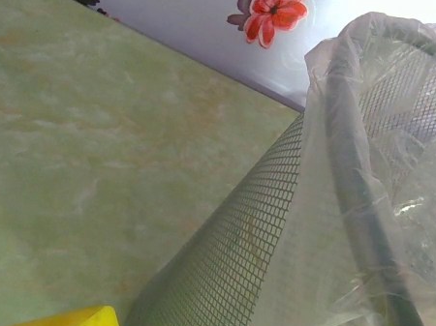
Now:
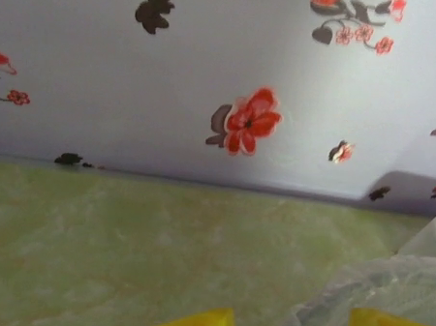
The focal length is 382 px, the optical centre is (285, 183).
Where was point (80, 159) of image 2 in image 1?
[97, 1]
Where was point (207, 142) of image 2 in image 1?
[229, 20]
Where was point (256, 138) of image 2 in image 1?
[276, 30]
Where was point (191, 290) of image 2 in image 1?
[190, 147]
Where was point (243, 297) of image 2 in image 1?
[238, 170]
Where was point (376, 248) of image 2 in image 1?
hidden
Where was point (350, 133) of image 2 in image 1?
hidden
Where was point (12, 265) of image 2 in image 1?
[19, 65]
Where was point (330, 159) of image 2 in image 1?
hidden
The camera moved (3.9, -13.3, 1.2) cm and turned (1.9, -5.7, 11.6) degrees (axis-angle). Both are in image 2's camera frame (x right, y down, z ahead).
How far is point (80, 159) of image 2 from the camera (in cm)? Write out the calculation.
Match in image 1: (97, 1)
Lens distortion: small
Corrected for the turn = (97, 1) rotated by (-1.9, 5.7, -11.6) degrees = (115, 59)
Disparity in y = 59 - 159 = -100 px
Pixels from centre = 59 - 183 = -124 px
Depth = (focal length * move down - pixels from centre * move ahead) / disparity = (382 * (-13.3) - (-124) * 1.2) / (-100) = (-5080.6 - (-148.8)) / (-100) = -4931.8 / (-100) = 49.3 cm
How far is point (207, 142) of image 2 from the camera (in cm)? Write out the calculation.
Match in image 1: (229, 20)
Lens distortion: small
Corrected for the turn = (229, 20) rotated by (-1.9, 5.7, -11.6) degrees = (238, 47)
Disparity in y = 47 - 142 = -95 px
Pixels from centre = 47 - 183 = -136 px
Depth = (focal length * move down - pixels from centre * move ahead) / disparity = (382 * (-13.3) - (-136) * 1.2) / (-95) = (-5080.6 - (-163.2)) / (-95) = -4917.4 / (-95) = 51.8 cm
